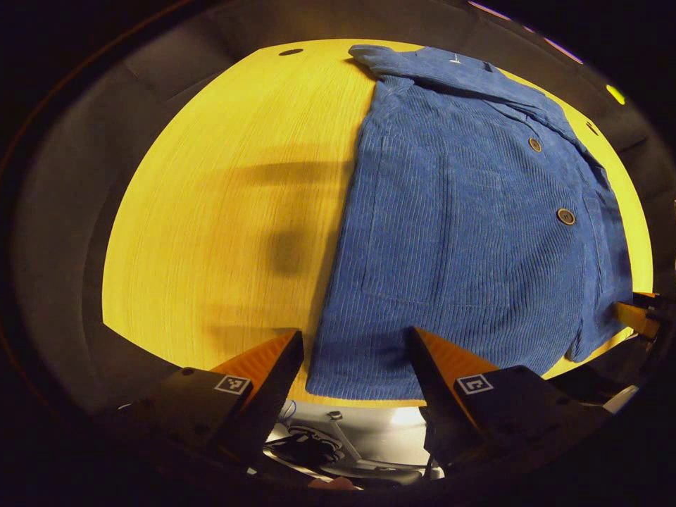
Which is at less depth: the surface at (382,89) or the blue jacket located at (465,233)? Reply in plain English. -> Of the surface at (382,89) and the blue jacket located at (465,233), the one in front from the camera's view is the blue jacket located at (465,233).
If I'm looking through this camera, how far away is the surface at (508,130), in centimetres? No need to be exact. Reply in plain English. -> The distance between the lens and the surface at (508,130) is 16cm.
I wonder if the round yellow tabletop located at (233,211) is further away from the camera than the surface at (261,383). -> yes
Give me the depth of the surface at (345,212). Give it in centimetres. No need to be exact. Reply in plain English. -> The distance from the camera to the surface at (345,212) is 17cm.
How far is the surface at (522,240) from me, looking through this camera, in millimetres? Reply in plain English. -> The z-distance from the camera to the surface at (522,240) is 143mm.
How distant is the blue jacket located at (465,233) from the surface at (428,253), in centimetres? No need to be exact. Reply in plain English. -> As the crow flies, the surface at (428,253) to the blue jacket located at (465,233) is 4cm.
